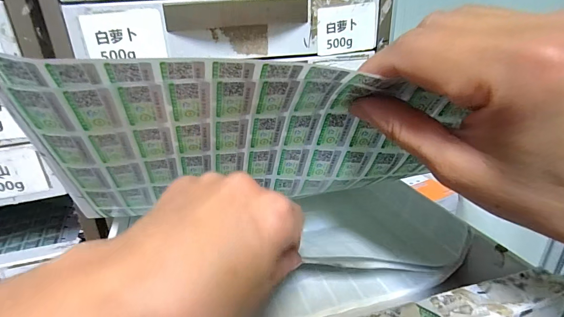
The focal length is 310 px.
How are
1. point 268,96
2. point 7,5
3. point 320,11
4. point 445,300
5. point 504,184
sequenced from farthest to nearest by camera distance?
1. point 320,11
2. point 7,5
3. point 445,300
4. point 268,96
5. point 504,184

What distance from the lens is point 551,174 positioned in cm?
10.5

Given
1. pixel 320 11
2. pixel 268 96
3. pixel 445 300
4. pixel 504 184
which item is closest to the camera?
pixel 504 184

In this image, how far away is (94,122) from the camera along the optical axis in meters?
0.130

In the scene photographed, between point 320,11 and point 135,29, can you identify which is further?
point 320,11

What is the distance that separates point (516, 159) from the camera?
109 millimetres

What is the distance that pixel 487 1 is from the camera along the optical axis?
6.097ft

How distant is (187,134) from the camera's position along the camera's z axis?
0.155m

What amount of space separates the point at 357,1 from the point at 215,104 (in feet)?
0.710

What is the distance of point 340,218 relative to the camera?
12.01 inches

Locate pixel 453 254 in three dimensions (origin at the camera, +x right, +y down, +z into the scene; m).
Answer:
(0.121, 0.069, 0.233)

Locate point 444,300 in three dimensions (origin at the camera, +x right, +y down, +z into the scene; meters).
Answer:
(0.084, 0.074, 0.170)

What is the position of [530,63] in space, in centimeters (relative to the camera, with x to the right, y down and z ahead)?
(7.0, -2.7, 9.6)

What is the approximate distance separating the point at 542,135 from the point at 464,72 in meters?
0.029

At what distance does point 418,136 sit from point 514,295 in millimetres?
110

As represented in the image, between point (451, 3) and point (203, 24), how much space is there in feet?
7.884

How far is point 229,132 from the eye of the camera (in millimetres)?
163

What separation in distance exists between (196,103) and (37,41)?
181 millimetres

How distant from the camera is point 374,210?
0.305m

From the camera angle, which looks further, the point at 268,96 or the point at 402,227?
the point at 402,227

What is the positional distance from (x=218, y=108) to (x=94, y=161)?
0.072 meters

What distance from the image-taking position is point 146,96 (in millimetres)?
126
